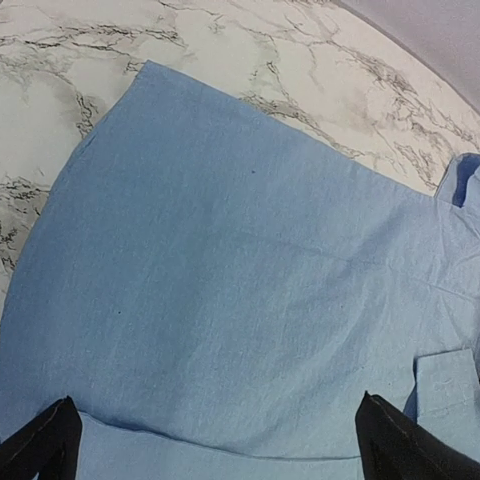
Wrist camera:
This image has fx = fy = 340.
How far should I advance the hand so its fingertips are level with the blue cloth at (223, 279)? 137mm
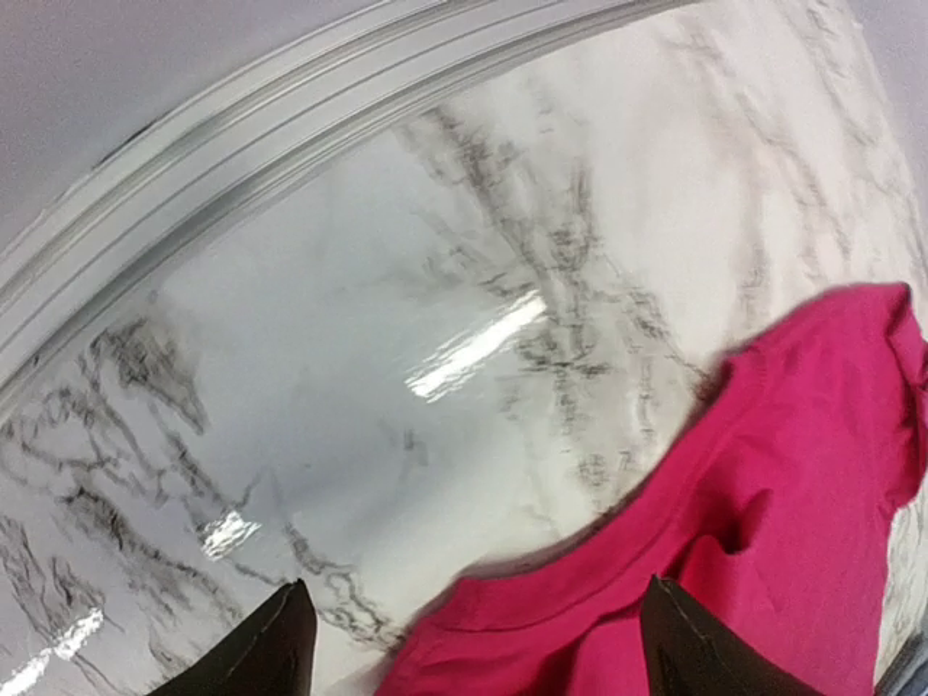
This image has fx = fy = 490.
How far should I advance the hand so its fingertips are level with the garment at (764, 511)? 67mm
